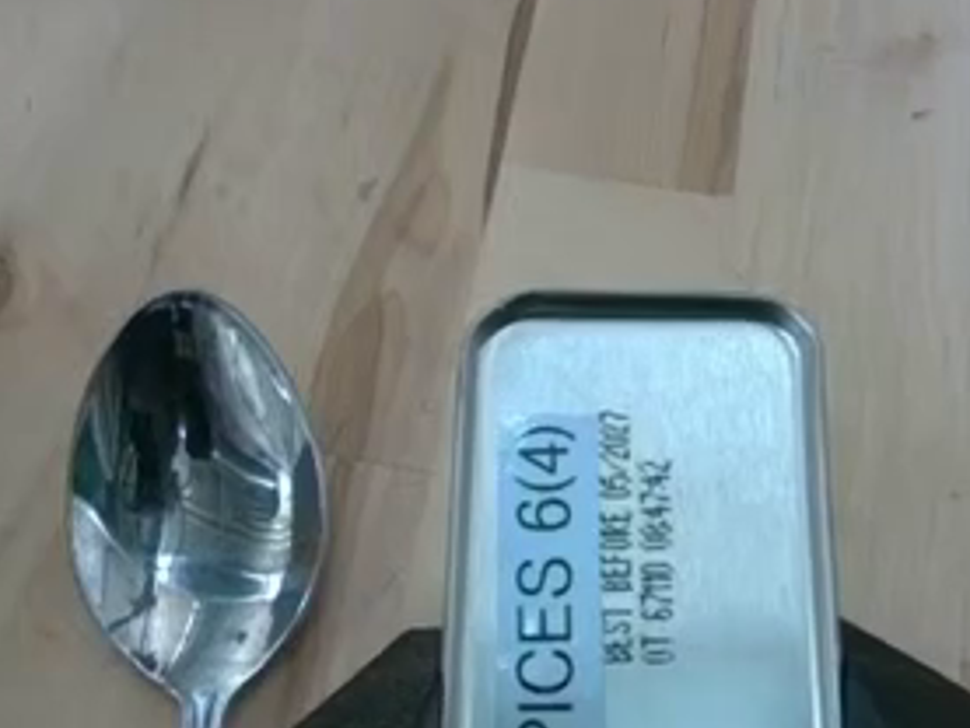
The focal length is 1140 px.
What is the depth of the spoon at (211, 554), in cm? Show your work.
Physical span ≈ 3.7 cm
Edges: (71, 554), (320, 554)
Span in pixels = 320 - 71 = 249 px
Distance from the camera = focal length · physical span / span in pixels = 1140 · 3.7 / 249 = 16.9 cm
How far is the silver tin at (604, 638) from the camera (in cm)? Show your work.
Physical span ≈ 3.1 cm
Edges: (445, 634), (833, 644)
Span in pixels = √((833 - 445)² + (644 - 634)²) = 388 px
Distance from the camera = focal length · physical span / span in pixels = 1140 · 3.1 / 388 = 9.1 cm
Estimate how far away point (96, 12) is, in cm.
22.2
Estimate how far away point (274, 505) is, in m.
0.165
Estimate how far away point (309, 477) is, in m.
0.169
